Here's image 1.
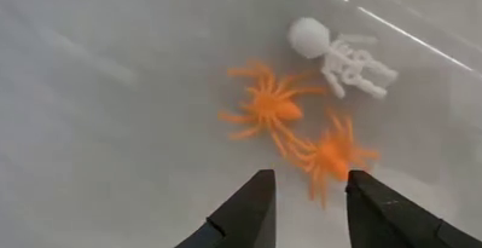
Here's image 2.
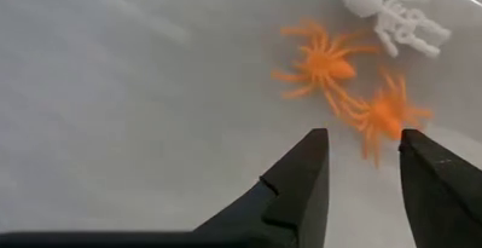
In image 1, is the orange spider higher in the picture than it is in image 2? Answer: No.
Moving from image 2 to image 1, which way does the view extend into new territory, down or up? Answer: Up.
